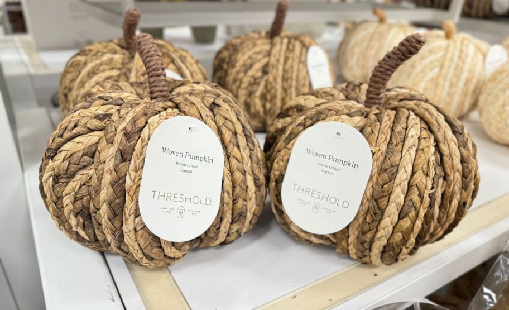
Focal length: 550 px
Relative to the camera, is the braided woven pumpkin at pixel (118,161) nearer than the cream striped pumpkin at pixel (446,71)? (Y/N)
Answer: Y
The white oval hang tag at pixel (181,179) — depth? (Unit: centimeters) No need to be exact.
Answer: about 48 cm
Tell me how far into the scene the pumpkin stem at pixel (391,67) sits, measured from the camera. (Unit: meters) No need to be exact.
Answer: about 0.50 m
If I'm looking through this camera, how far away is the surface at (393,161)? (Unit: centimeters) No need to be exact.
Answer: about 48 cm
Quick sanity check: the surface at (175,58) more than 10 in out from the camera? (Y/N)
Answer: Y
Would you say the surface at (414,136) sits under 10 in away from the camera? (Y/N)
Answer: N
